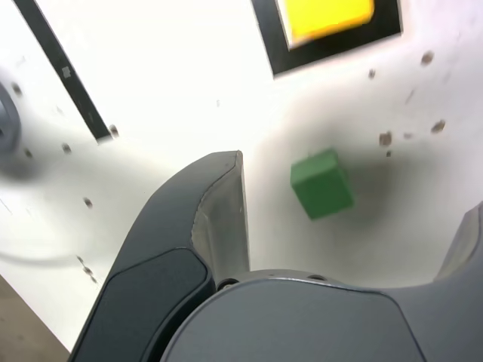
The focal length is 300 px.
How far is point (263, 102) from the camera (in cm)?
25.3
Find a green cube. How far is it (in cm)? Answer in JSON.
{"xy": [322, 183], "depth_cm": 23.4}
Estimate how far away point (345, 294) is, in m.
0.06
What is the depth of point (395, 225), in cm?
28.5
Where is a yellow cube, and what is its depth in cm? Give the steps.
Pixel: (327, 16)
Edges: (288, 19), (369, 19)
Size in pixels = 369 - 288 = 81 px
Physical size: about 5.9 cm
Distance = focal length * physical size / size in pixels = 300 * 5.9 / 81 = 21.9 cm
